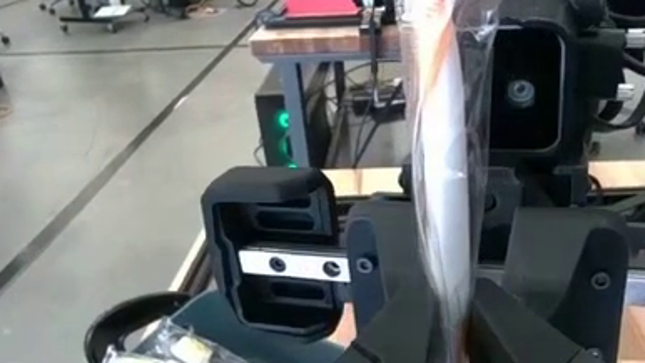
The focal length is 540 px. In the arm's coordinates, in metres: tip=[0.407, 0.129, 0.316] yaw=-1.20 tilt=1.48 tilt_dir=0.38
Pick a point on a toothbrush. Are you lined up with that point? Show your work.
Toothbrush: at (445, 179)
Spot straight below the gripper: (450, 313)
Error right in the picture ≈ 0.000 m
Error up in the picture ≈ 0.000 m
Picture right, in the arm's axes = (cos(yaw), sin(yaw)) = (cos(-1.20), sin(-1.20)) = (0.362, -0.932)
Picture up, in the arm's axes = (-sin(yaw), cos(yaw)) = (0.932, 0.362)
Move = error right × picture right + error up × picture up = 0.000 × (0.362, -0.932) + 0.000 × (0.932, 0.362) = (0.000, 0.000) m
Goal = tip + move = (0.407, 0.129) + (0.000, 0.000) = (0.407, 0.129) m
Distance to move = √(0.000² + 0.000²) = 0.000 m
Lined up (within 0.02 m)? 0.000 < 0.02, so yes
